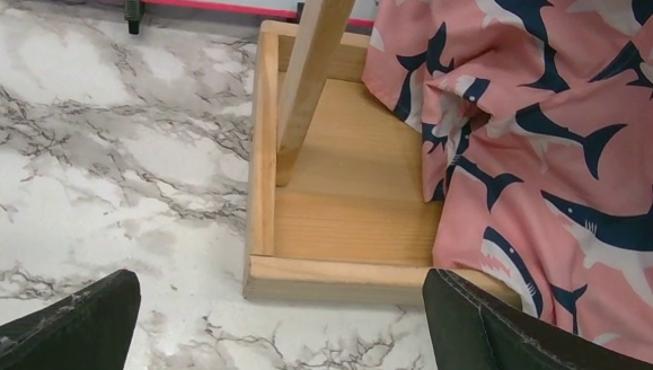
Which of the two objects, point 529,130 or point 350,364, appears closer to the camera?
point 350,364

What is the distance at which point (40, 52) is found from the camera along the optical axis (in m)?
0.424

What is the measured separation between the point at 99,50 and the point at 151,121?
89mm

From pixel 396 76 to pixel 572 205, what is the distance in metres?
0.188

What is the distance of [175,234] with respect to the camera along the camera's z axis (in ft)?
1.233

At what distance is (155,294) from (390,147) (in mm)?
246

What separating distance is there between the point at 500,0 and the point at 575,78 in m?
0.084

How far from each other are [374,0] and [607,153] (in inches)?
9.46

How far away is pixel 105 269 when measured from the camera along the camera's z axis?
13.78 inches

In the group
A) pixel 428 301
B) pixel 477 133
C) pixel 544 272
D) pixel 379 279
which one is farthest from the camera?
pixel 477 133

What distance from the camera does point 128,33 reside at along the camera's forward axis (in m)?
0.457

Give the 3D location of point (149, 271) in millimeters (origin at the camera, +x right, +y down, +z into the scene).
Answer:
(-133, 65, 357)

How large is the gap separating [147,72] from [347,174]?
0.203 m

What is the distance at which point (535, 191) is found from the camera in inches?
15.91

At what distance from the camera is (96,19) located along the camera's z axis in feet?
1.496

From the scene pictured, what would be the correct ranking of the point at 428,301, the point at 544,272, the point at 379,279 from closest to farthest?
the point at 428,301 → the point at 379,279 → the point at 544,272

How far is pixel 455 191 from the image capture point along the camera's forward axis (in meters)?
0.415

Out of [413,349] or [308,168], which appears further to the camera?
[308,168]

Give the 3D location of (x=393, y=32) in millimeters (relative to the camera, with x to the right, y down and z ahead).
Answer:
(58, -134, 442)

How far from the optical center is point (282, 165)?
38.4 cm

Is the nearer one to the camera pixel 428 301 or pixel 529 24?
pixel 428 301

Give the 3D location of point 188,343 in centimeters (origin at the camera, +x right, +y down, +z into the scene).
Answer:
(-9.9, 11.4, 33.9)

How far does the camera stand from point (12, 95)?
1.308 ft
